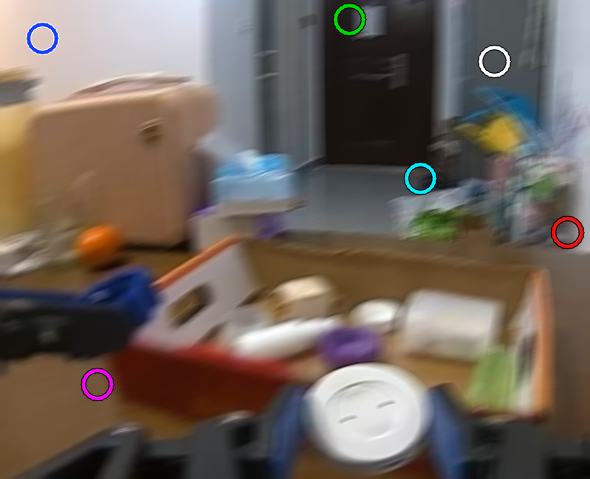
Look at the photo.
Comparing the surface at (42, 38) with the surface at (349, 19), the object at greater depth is the surface at (349, 19).
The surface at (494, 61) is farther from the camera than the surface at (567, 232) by 0.81 m.
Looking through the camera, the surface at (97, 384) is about 0.42 m away.
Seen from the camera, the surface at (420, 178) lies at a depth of 4.55 m.
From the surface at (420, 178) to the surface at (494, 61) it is 1.86 m.
